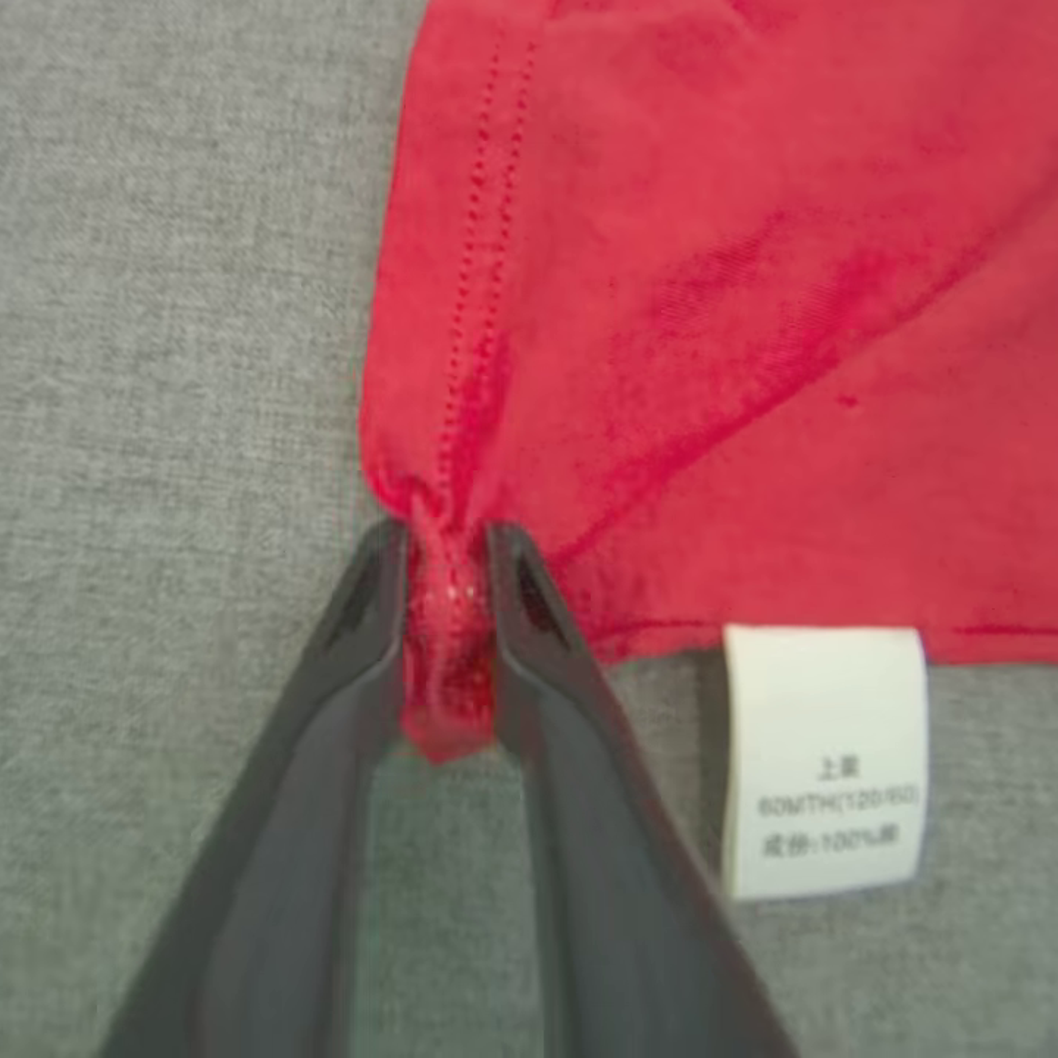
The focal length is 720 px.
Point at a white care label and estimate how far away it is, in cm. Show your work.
Location: (823, 757)
Endpoints: (823, 895), (827, 629)
Apparent size = √((827 - 823)² + (895 - 629)²) = 266 px
Real size ≈ 3.4 cm
Distance from the camera = focal length × real size / apparent size = 720 × 3.4 / 266 = 9.2 cm
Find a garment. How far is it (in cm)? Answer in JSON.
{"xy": [807, 294], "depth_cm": 11.1}
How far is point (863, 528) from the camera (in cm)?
10.2
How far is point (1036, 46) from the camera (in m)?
0.121
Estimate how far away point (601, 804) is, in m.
0.062
